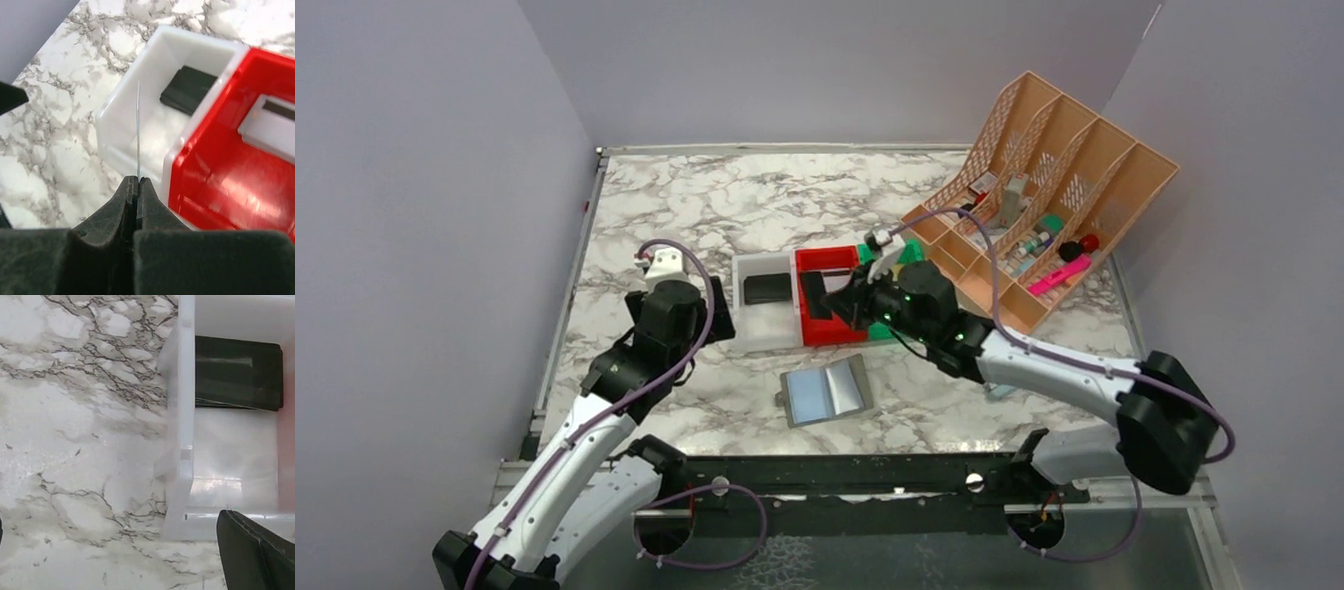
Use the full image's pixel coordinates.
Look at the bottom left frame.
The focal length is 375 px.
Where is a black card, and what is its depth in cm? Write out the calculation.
Position in the image: (238, 372)
Edges: (237, 408), (241, 339)
Size in pixels = √((241 - 237)² + (408 - 339)²) = 69 px
Real size ≈ 5.9 cm
Depth = focal length × real size / size in pixels = 375 × 5.9 / 69 = 32.1 cm
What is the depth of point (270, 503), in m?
0.32
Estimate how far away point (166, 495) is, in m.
0.30
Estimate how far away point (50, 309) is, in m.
0.32
